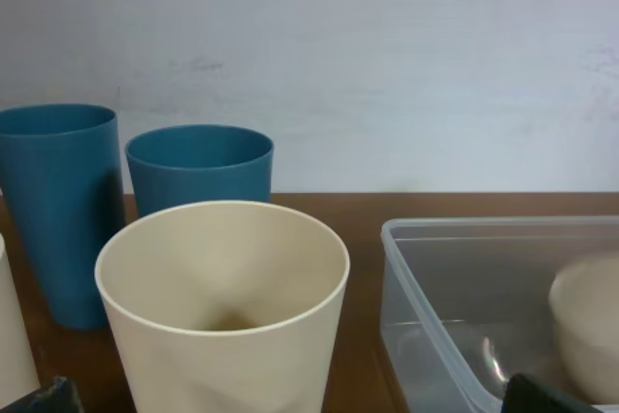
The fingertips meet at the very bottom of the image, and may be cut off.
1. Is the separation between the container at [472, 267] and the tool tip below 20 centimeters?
no
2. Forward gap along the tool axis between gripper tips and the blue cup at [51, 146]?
20.7 centimeters
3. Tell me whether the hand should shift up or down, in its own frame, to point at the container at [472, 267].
down
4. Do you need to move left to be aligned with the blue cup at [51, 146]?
yes
